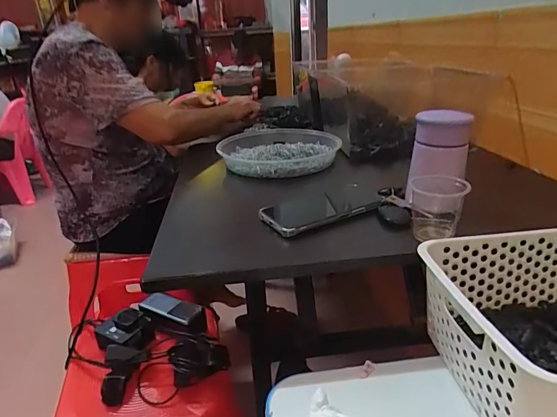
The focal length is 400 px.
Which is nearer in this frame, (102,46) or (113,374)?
(113,374)

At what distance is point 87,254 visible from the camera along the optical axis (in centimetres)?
103.2

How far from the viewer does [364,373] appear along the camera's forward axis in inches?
16.71

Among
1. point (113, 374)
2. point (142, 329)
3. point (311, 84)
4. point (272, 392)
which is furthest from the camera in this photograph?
point (311, 84)

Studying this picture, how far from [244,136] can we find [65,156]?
47.1 centimetres

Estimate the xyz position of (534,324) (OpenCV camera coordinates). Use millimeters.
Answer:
(268, 121, 417)

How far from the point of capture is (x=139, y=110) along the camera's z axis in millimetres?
918

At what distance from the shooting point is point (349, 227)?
1.684 feet

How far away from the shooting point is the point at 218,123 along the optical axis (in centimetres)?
112.3

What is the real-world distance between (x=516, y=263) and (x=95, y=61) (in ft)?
3.196

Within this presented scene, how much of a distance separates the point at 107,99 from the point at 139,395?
65.0cm

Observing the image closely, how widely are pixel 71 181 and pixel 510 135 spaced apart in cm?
103.2

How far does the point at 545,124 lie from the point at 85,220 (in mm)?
1008

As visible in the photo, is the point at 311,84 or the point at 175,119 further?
the point at 311,84

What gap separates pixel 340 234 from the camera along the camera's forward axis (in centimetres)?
50.0

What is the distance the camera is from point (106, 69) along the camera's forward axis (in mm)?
957

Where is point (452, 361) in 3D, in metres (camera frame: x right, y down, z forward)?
(0.172, 0.151, 0.393)

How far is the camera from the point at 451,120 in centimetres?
49.7

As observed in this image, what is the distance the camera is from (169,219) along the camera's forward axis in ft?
2.081

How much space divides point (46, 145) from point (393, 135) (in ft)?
2.735

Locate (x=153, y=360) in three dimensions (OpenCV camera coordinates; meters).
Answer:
(-0.215, 0.263, 0.688)

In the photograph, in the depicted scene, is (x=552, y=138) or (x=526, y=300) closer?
(x=526, y=300)

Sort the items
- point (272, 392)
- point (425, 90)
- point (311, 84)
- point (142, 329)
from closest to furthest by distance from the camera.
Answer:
point (272, 392) < point (142, 329) < point (425, 90) < point (311, 84)
